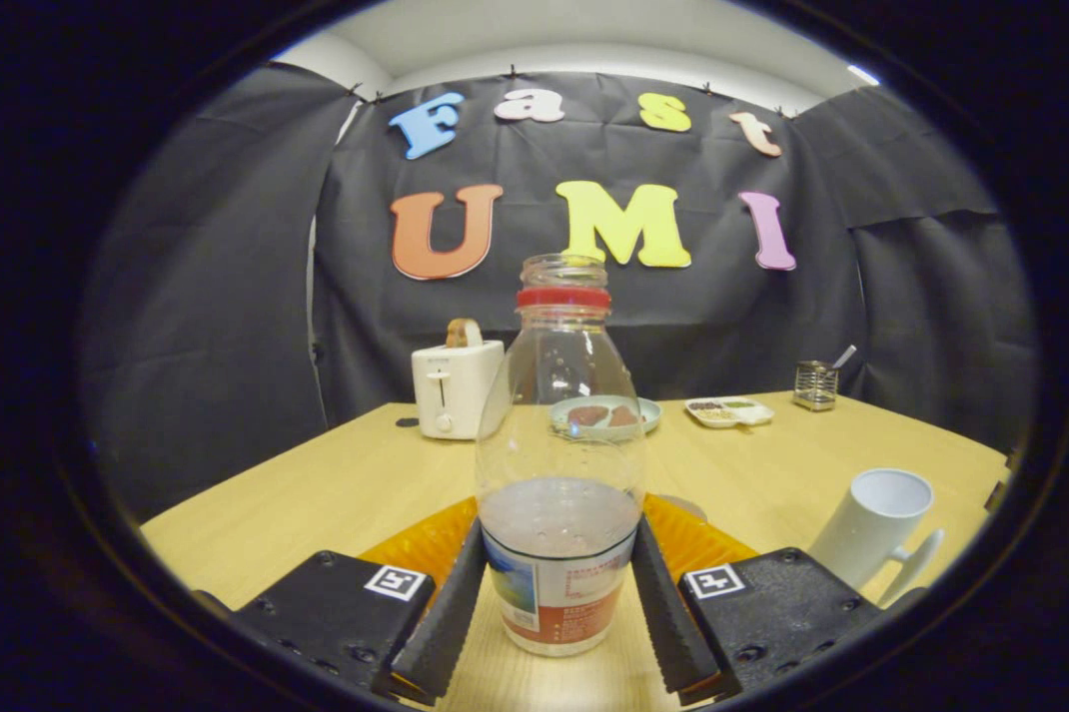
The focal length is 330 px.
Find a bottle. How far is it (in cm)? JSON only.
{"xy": [562, 432], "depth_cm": 9.2}
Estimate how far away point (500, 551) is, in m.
0.096
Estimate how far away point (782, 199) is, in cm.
73.7
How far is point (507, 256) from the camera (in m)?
0.753
